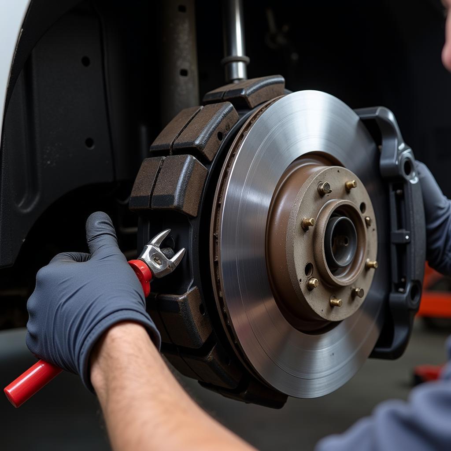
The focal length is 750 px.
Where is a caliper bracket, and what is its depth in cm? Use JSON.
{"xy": [400, 231], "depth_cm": 92.9}
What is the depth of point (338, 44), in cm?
118.1
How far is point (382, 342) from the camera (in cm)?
97.0
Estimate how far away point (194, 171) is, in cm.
74.3
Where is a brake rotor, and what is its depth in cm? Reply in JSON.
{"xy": [282, 275], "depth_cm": 78.4}
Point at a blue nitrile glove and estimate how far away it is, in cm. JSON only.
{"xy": [84, 301], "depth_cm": 66.6}
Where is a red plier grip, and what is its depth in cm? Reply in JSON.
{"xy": [52, 371], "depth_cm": 68.7}
